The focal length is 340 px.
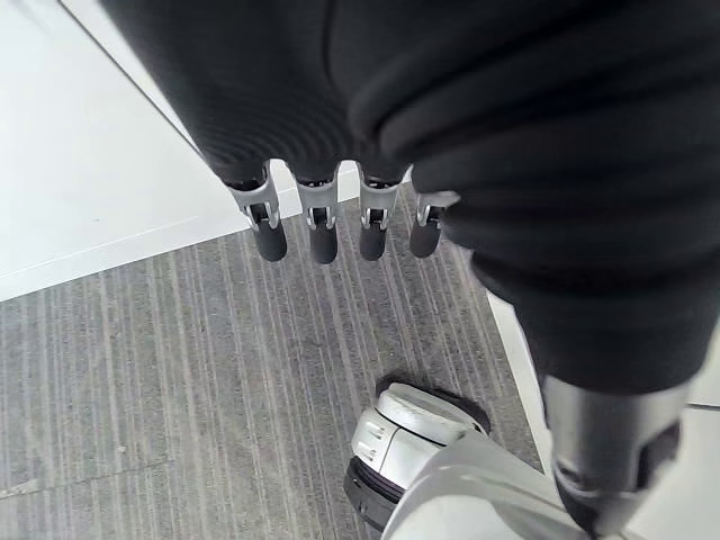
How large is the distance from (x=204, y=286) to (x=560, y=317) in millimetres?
643

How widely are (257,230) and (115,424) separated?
654mm

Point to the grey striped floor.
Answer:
[168, 370]

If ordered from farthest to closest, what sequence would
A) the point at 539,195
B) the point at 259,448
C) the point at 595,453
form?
the point at 259,448, the point at 595,453, the point at 539,195

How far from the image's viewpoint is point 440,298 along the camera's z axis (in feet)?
1.834

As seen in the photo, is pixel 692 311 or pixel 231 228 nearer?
pixel 692 311

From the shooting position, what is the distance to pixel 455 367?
0.540 m

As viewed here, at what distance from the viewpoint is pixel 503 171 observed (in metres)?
0.063

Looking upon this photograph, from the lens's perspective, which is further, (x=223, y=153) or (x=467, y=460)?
(x=467, y=460)

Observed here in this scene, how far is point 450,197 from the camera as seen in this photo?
3.05 inches

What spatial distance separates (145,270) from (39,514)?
0.468 meters

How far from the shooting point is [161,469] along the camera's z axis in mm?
571

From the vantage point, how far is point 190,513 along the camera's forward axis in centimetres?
55.4

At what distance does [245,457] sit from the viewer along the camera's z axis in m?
0.557

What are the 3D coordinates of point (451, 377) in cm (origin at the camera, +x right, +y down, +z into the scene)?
(12.7, 15.4, 53.8)

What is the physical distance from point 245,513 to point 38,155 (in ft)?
1.871

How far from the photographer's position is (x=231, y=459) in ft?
1.836

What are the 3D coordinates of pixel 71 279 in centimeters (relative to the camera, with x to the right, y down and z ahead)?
(-57.6, -0.1, 65.1)
